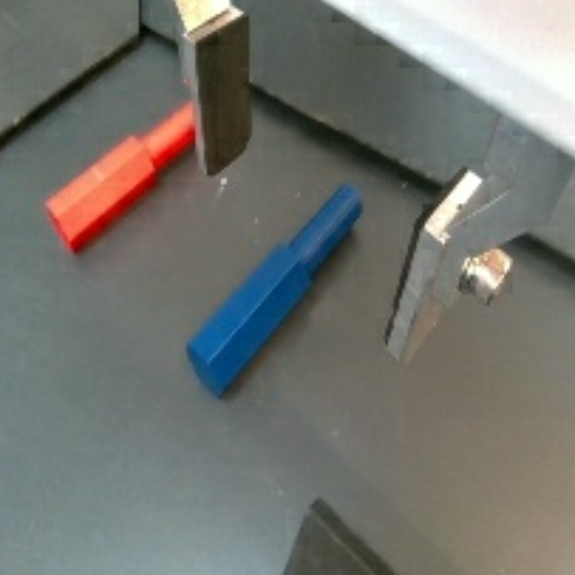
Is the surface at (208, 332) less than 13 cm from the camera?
Nope.
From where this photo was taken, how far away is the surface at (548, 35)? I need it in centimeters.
Maybe 6.4 cm.
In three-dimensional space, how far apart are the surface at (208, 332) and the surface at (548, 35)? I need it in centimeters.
The distance is about 13.7 cm.
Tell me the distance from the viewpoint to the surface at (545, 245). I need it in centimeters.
About 21.0 cm.
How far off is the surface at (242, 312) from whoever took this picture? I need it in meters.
Maybe 0.180 m.
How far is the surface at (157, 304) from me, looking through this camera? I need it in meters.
The surface at (157, 304) sits about 0.211 m away.
